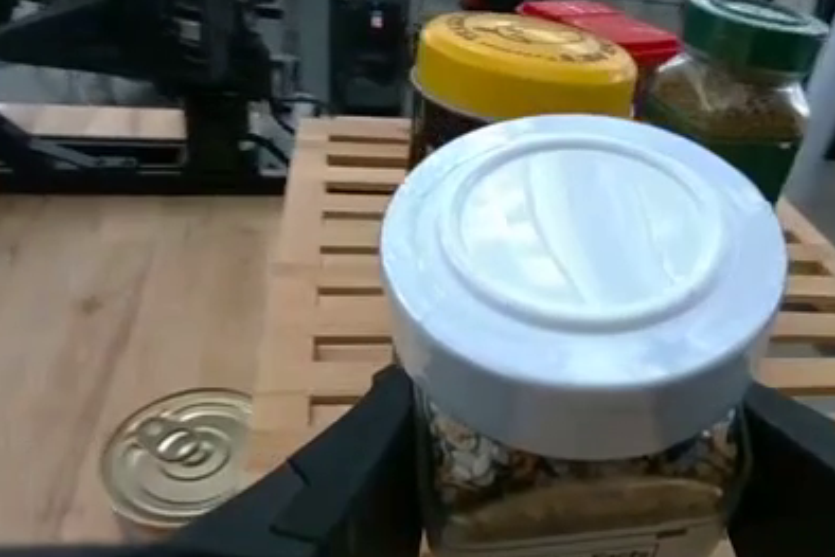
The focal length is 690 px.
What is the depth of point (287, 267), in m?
0.247
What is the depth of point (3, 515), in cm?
33.1
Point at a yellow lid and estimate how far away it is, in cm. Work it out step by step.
Location: (509, 64)
Edges: (416, 65), (634, 65)
Size in pixels = 634 − 416 = 218 px
Physical size ≈ 4.5 cm
Distance = focal length × physical size ÷ size in pixels = 690 × 4.5 ÷ 218 = 14.2 cm
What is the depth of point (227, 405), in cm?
35.3
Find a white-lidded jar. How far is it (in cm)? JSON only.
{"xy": [583, 259], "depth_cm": 7.1}
